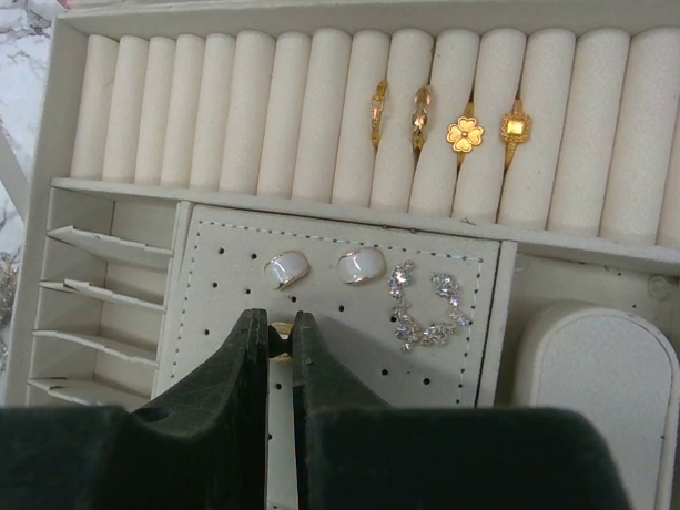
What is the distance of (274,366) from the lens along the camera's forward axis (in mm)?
153

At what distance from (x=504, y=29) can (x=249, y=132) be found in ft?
0.284

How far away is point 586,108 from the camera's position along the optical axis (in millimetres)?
141

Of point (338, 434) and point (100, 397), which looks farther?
point (100, 397)

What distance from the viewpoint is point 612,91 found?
139 millimetres

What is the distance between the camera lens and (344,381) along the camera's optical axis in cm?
9.0

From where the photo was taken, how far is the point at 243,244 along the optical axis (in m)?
0.160

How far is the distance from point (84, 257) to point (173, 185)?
58 mm

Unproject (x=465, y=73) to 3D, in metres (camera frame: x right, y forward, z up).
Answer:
(0.038, 0.150, 0.055)

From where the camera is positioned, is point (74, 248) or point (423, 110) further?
point (74, 248)

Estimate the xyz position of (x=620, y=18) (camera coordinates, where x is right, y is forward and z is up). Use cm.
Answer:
(7.5, 13.5, 6.3)

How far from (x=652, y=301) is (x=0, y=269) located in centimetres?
34.1

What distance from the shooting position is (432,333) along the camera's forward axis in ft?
0.457

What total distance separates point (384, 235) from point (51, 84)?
0.457 feet

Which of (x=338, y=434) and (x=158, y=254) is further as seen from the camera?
(x=158, y=254)

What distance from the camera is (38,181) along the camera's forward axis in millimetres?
175

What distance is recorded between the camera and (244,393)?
8.5 cm

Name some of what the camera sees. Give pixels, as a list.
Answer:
- tiny gold earring [283,327]
